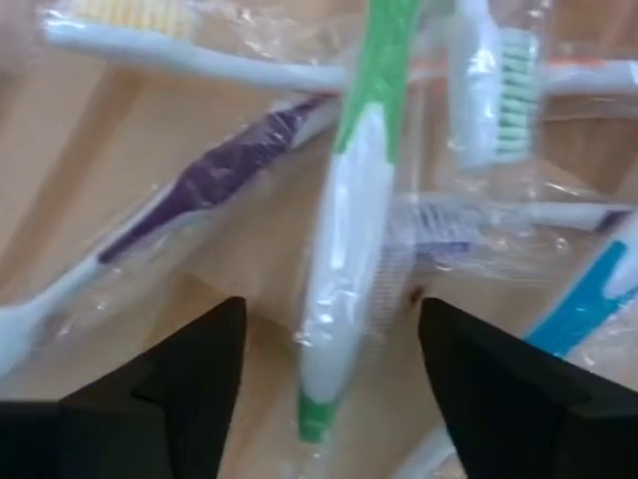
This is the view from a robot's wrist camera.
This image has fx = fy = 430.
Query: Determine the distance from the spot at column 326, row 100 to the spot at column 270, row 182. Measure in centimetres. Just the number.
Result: 2.5
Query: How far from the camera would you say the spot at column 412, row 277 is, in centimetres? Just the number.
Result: 11.5
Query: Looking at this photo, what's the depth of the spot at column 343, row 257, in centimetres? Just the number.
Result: 8.8
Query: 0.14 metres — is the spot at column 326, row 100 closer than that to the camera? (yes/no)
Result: Yes.
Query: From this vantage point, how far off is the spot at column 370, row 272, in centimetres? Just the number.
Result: 8.9
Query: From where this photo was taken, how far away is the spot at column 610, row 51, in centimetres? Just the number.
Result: 12.1
